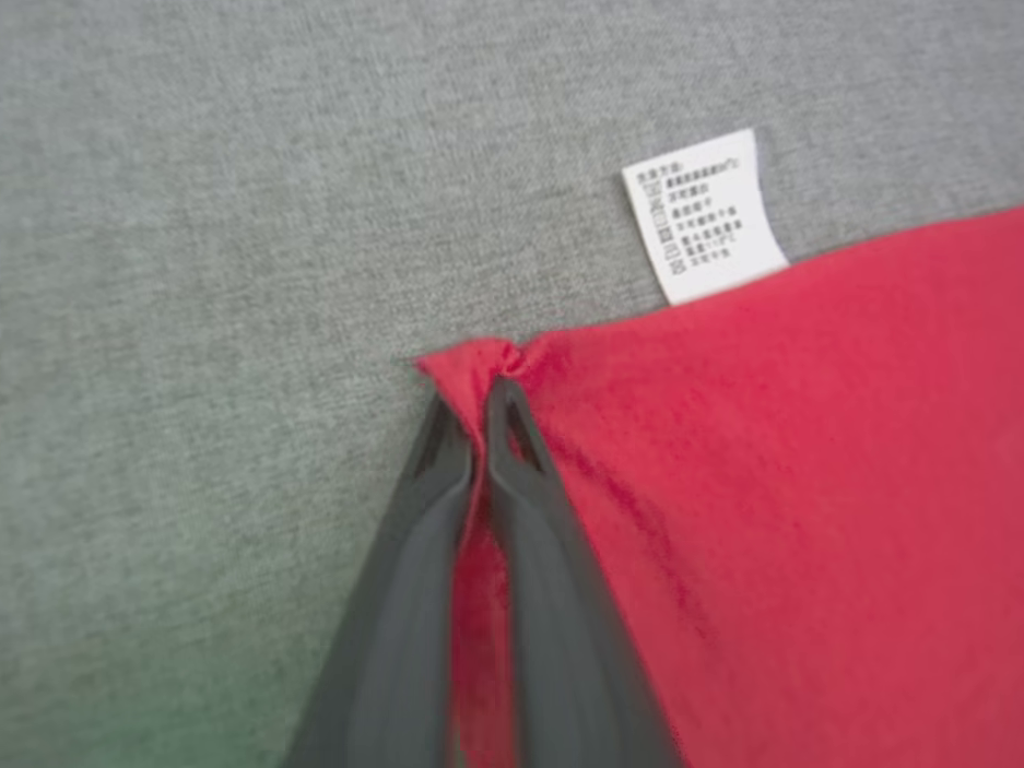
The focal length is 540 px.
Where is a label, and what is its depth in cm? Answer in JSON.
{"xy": [692, 187], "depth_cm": 10.3}
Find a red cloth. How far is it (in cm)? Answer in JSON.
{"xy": [871, 444], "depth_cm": 9.9}
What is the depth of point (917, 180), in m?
0.11
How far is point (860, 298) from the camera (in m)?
0.10
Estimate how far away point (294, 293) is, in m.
0.09
